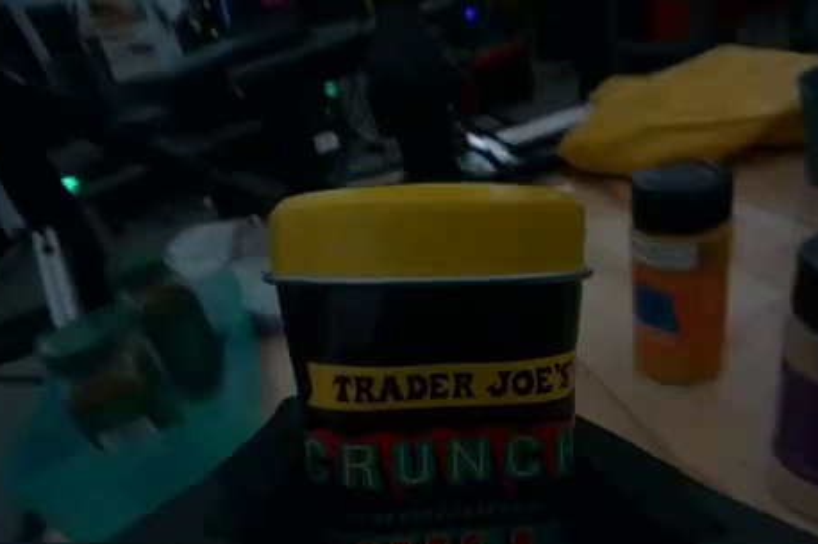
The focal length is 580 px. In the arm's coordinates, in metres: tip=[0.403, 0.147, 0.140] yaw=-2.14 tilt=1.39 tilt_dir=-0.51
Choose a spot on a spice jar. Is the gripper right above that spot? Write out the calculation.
Spice jar: at (425, 384)
Spot straight below the gripper: below the picture
Error right in the picture: about 0.004 m
Error up in the picture: about -0.023 m (as if seen from straight overhead; perspective puts the point's pixel above the landing spot)
Picture right, in the arm's axes = (cos(yaw), sin(yaw)) = (cos(-2.14), sin(-2.14)) = (-0.539, -0.842)
Picture up, in the arm's axes = (-sin(yaw), cos(yaw)) = (0.842, -0.539)
Move = error right * picture right + error up * picture up = 0.004 * (-0.539, -0.842) + (-0.023) * (0.842, -0.539) = (-0.022, 0.009) m
New position = tip + move = (0.403, 0.147) + (-0.022, 0.009) = (0.381, 0.156) m
Distance to move = sqrt((-0.022)^2 + 0.009^2) = 0.024 m
Lined up (within 0.02 m)? 0.024 >= 0.02, so no
